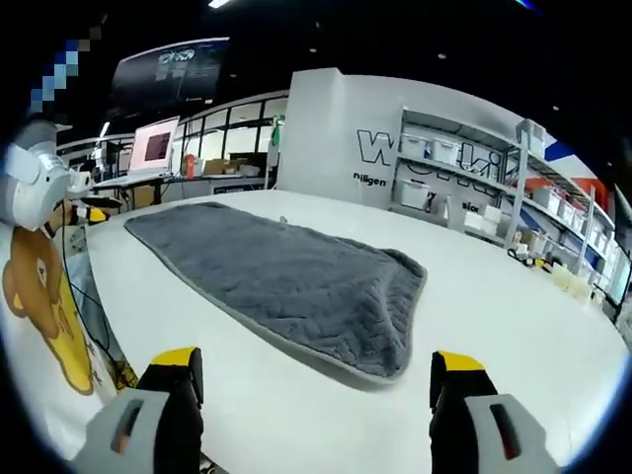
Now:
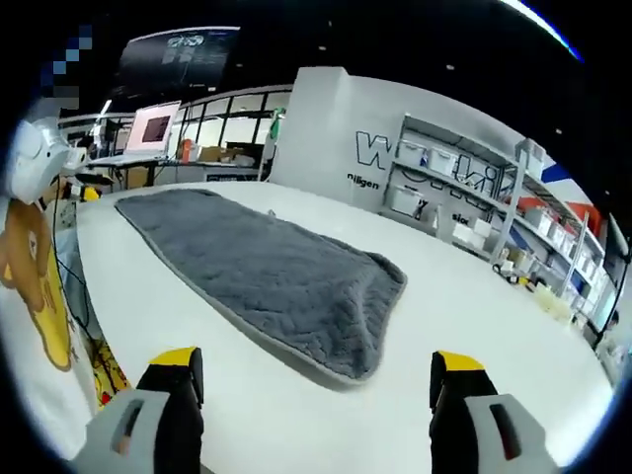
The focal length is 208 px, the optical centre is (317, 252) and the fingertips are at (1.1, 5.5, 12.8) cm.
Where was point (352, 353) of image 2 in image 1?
[381, 352]
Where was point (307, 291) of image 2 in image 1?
[328, 294]
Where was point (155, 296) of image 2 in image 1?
[174, 313]
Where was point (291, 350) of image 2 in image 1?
[319, 354]
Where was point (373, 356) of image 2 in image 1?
[403, 354]
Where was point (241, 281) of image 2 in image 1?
[260, 290]
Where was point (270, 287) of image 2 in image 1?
[290, 294]
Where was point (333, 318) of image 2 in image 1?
[358, 318]
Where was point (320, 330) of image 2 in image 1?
[345, 331]
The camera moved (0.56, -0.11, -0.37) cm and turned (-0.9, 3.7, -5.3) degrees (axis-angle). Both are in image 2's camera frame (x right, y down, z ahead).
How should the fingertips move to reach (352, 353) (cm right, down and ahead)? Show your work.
Match in image 1: (381, 352)
Lens distortion: too large to triangulate
Depth by eye ≈ 17.2 cm
Right of the camera ≈ 3.1 cm
Down from the camera ≈ 9.1 cm
Offset = (right, down, depth) - fingertips = (3.1, 9.1, 17.2) - (1.1, 5.5, 12.8) = (2.0, 3.6, 4.4) cm
Between the fingers? no
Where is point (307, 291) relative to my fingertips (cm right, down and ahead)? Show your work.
Match in image 1: (328, 294)
Lens distortion: small
Without the rotation = (328, 294) rotated by (0.9, -3.7, 5.3) degrees = (311, 291)
Shift in x = 311 - 307 = 4 px, too small to triangulate
Depth by eye ≈ 25.0 cm
Right of the camera = (x - centre x) × depth / focal length = (307 - 317) × 25.0 / 208 = -1.2 cm
Down from the camera = (y - centre y) × depth / focal length = (291 - 252) × 25.0 / 208 = 4.7 cm
Offset = (right, down, depth) - fingertips = (-1.2, 4.7, 25.0) - (1.1, 5.5, 12.8) = (-2.3, -0.8, 12.2) cm
Between the fingers? no
